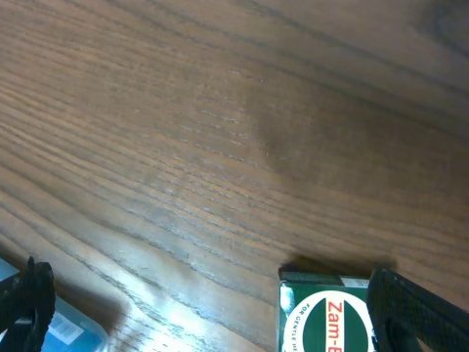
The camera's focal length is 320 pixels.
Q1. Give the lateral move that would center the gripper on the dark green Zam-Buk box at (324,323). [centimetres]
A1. Right by 6.5 centimetres.

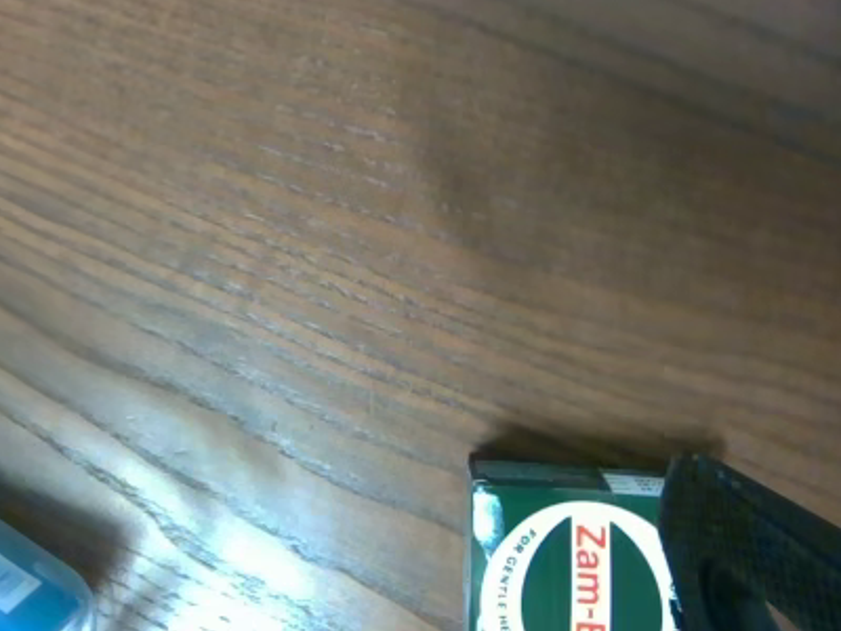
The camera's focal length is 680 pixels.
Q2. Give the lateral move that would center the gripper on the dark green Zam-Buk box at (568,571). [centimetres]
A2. Right by 6.5 centimetres.

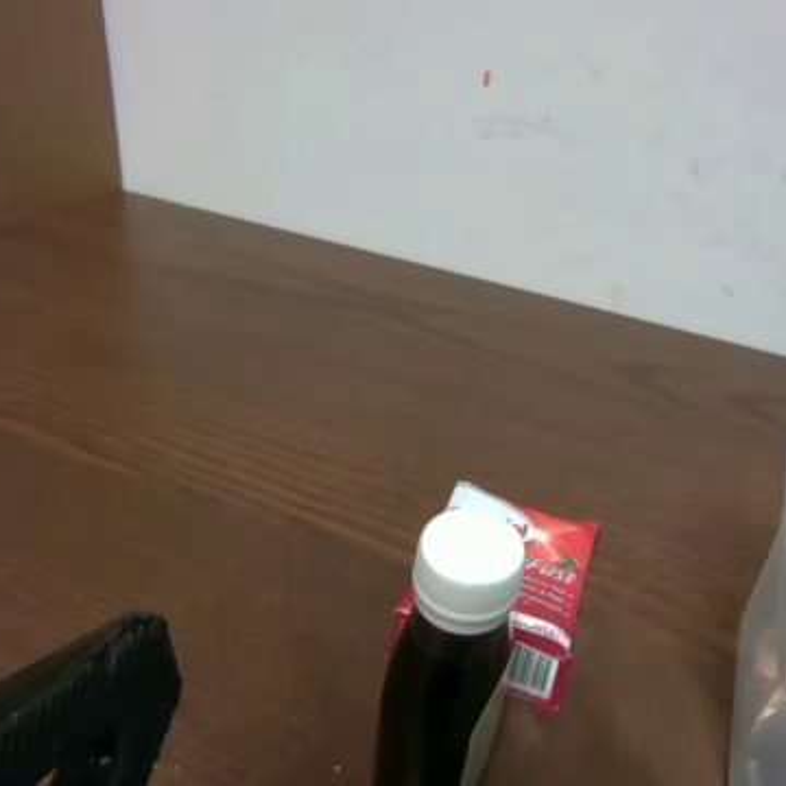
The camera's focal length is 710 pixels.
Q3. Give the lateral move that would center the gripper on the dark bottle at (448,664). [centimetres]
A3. Left by 1.2 centimetres.

